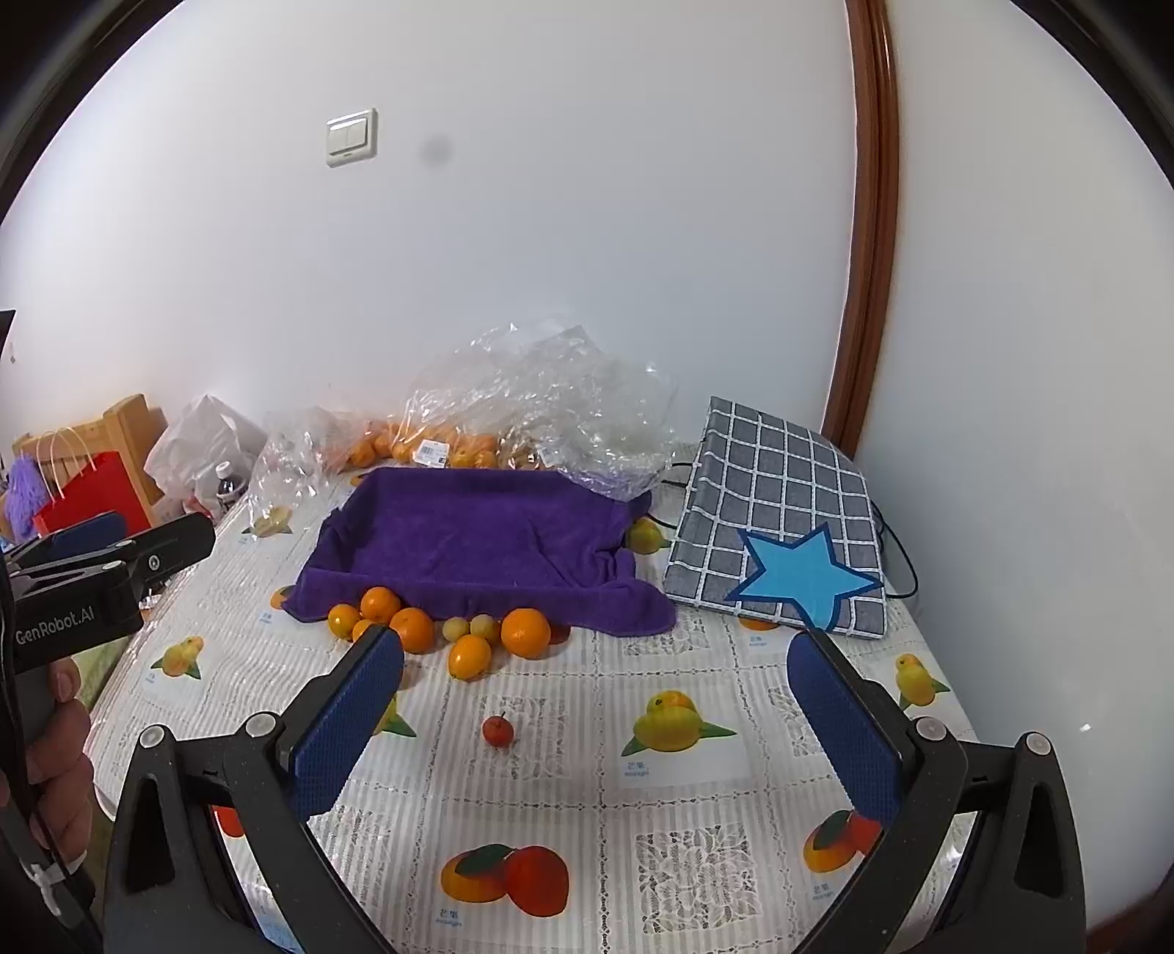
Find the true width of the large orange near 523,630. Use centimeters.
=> 4.2cm
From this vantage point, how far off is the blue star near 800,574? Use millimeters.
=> 432mm
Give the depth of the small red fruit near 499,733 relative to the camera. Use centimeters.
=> 29.3cm
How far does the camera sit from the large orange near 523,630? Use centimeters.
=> 35.9cm
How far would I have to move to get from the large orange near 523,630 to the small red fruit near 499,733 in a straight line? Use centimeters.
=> 9.2cm
